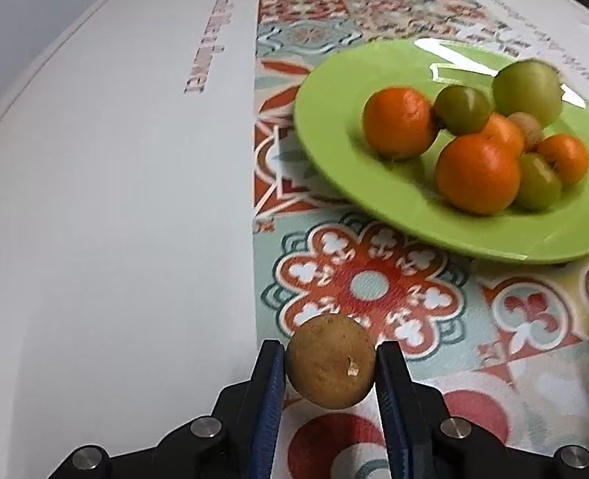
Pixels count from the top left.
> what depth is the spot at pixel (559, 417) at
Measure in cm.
12.4 cm.
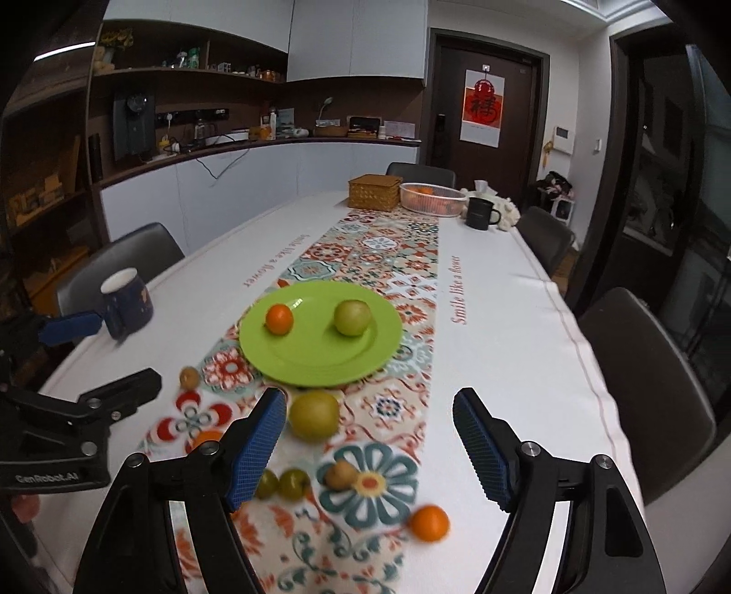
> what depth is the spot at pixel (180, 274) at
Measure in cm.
51.7 cm.
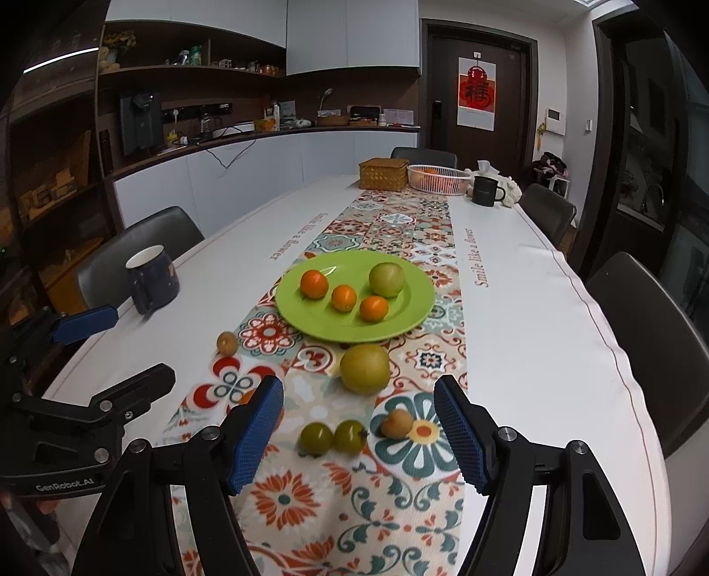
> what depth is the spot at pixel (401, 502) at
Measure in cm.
17.3 cm.
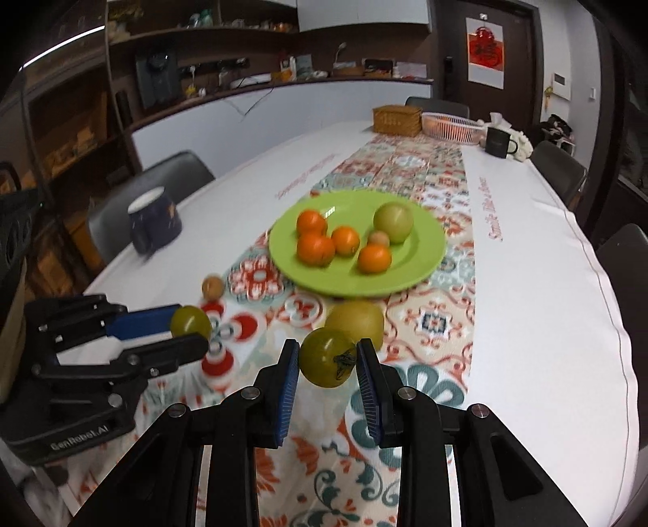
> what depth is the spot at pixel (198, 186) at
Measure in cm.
56.2 cm.
